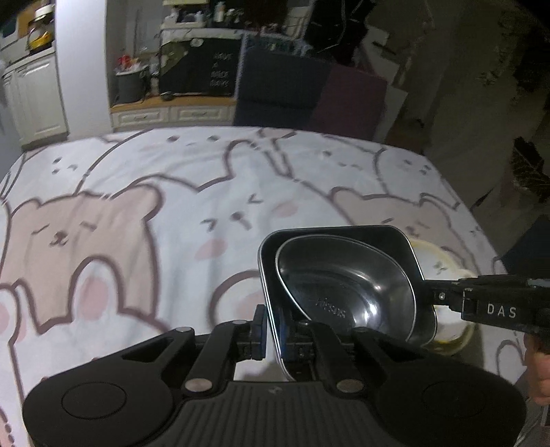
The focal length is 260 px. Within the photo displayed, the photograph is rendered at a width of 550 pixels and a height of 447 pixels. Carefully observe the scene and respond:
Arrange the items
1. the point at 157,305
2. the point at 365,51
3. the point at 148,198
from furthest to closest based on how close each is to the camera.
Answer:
the point at 365,51, the point at 148,198, the point at 157,305

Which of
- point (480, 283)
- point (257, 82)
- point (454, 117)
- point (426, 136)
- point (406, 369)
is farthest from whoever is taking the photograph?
point (426, 136)

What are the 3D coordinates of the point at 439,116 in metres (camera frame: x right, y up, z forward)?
(1.929, 1.578, 2.253)

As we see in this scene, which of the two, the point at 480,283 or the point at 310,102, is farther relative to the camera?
the point at 310,102

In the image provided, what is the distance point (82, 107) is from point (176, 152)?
1871mm

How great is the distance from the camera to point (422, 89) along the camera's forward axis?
217.2 centimetres

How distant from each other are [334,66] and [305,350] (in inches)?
77.37

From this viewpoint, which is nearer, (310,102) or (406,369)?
(406,369)

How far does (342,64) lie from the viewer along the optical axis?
1.597 m

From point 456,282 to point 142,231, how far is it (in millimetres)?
371

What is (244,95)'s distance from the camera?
3.309 feet

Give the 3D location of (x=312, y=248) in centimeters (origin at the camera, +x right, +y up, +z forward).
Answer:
(2.6, 0.2, 17.8)

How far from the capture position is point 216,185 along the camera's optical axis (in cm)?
41.1

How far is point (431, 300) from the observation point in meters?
0.168

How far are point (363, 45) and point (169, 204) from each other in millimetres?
2108

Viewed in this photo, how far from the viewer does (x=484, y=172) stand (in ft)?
5.987

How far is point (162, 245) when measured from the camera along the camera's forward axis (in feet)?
1.056

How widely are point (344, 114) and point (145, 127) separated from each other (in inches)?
64.02

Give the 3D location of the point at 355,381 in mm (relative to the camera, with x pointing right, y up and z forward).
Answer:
(22, -35, 61)

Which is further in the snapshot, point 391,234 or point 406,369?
point 391,234

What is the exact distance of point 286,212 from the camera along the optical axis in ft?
1.327

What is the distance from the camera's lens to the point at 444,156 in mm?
2320

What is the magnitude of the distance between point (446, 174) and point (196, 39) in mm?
2781
